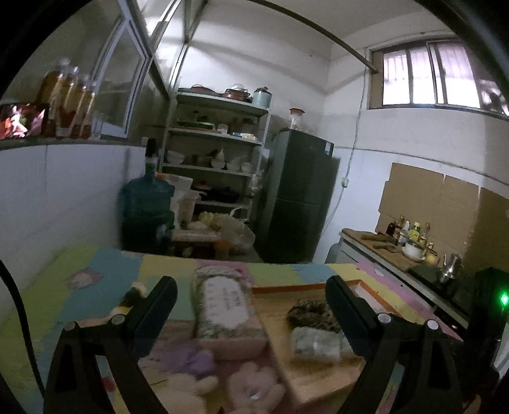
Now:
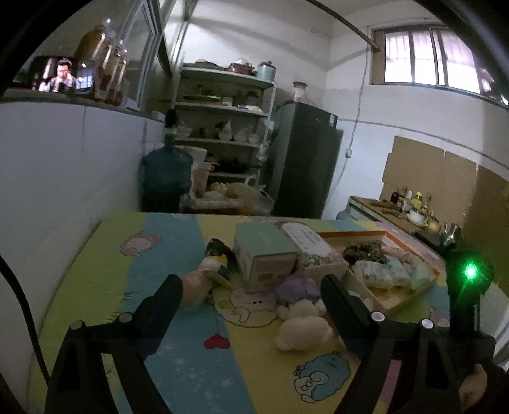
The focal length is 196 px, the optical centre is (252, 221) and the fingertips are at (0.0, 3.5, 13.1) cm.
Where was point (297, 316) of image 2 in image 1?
[171, 388]
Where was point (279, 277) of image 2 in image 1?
[173, 343]
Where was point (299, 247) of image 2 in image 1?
[203, 313]
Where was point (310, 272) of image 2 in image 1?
[205, 344]
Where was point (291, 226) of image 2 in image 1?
[216, 282]
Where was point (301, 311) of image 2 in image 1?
[176, 385]
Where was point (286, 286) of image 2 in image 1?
[173, 354]
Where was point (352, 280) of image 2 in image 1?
[271, 356]
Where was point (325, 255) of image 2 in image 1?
[233, 326]
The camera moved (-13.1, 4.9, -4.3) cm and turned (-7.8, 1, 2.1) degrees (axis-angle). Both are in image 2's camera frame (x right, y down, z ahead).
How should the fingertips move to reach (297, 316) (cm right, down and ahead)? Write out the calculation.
Match in image 1: (171, 388)
Lens distortion: too large to triangulate
Depth: about 19.9 cm
Right of the camera: about 5.1 cm
Down from the camera: about 10.7 cm
Offset = (right, down, depth) - fingertips = (5.1, 10.7, 19.9) - (0.0, 3.5, 13.1) = (5.1, 7.2, 6.8) cm
If I closed now, would that point be between the fingertips? no
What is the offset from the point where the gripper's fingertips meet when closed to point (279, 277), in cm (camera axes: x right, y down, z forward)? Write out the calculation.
Match in image 1: (173, 343)
Lens distortion: too large to triangulate
Depth: about 26.1 cm
Right of the camera: about 3.7 cm
Down from the camera: about 7.7 cm
Offset = (right, down, depth) - fingertips = (3.7, 7.7, 26.1) - (0.0, 3.5, 13.1) = (3.7, 4.2, 13.0) cm
If I closed now, would that point be between the fingertips? no
